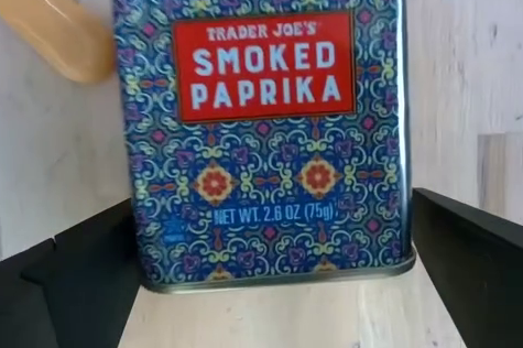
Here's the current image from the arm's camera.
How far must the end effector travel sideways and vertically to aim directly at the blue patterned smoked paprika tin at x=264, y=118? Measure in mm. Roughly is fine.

left: 9 / up: 35

